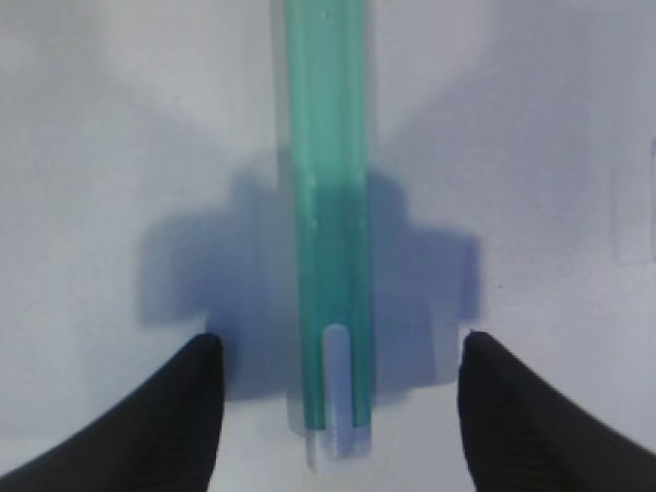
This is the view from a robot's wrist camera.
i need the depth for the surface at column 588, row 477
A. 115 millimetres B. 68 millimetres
B
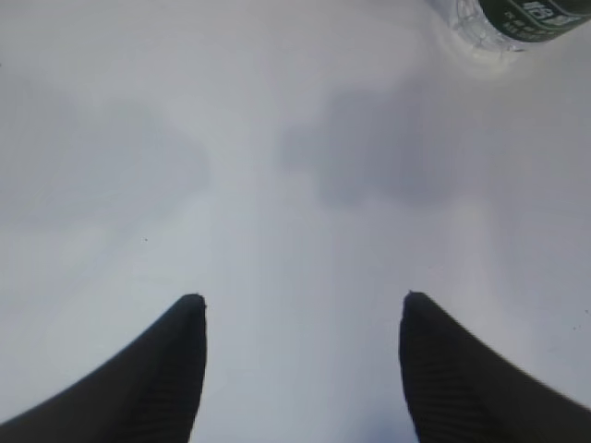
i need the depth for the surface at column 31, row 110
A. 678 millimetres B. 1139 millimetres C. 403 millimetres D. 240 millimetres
D
